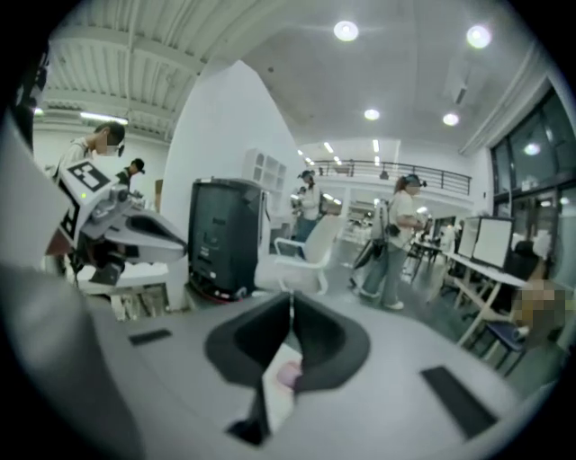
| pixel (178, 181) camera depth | 0.99 metres |
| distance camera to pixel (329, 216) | 1.08 metres |
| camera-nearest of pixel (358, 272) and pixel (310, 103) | pixel (358, 272) |
